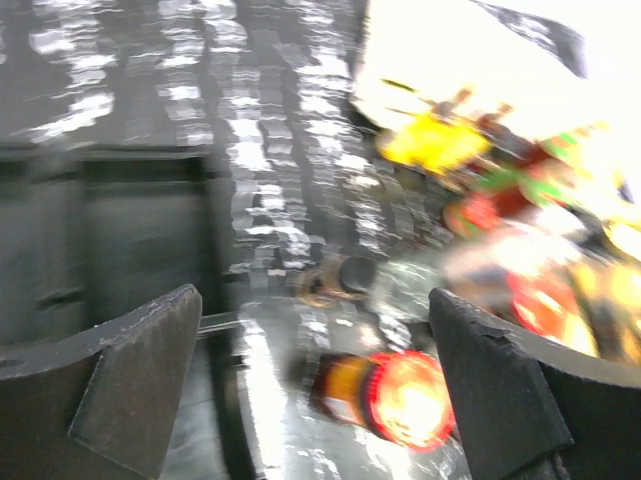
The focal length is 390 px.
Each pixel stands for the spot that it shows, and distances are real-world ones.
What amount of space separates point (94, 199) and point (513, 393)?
1.230 feet

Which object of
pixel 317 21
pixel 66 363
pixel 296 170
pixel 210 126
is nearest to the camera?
pixel 66 363

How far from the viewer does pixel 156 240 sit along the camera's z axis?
1.204ft

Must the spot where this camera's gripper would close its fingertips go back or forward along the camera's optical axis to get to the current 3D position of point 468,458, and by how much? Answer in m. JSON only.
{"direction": "back", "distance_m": 0.039}

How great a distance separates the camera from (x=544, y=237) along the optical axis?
1.177ft

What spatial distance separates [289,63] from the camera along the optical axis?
1.595ft

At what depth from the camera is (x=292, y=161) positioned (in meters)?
0.45

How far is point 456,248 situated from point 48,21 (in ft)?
1.60

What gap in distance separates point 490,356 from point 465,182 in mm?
445

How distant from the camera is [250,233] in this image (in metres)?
0.41

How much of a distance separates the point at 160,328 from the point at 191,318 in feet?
0.09

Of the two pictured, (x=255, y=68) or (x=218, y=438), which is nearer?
(x=218, y=438)

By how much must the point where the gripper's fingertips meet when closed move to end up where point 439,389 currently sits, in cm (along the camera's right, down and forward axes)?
(8.7, 8.7, 13.3)

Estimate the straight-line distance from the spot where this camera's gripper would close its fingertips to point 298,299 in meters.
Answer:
0.26

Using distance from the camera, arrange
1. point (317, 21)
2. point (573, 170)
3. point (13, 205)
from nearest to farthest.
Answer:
point (13, 205), point (573, 170), point (317, 21)

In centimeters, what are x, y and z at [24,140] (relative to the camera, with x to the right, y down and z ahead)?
(-26.7, -9.3, 34.7)

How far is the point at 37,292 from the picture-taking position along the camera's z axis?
0.825 feet

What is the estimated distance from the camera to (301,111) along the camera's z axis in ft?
1.55

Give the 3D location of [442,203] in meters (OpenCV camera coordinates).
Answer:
(0.161, -0.054, 0.522)

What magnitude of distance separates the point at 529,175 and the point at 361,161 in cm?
19.0

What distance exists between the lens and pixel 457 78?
544mm

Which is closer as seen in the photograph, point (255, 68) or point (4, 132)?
point (4, 132)

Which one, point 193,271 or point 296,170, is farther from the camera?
point 296,170

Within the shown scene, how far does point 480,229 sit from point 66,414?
0.44 metres

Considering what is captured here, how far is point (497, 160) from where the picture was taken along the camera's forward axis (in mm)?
453

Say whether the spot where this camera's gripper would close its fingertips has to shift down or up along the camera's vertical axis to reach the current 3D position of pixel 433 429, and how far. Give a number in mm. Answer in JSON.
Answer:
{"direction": "down", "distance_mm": 111}

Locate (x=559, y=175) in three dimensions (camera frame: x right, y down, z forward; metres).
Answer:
(0.228, -0.066, 0.372)
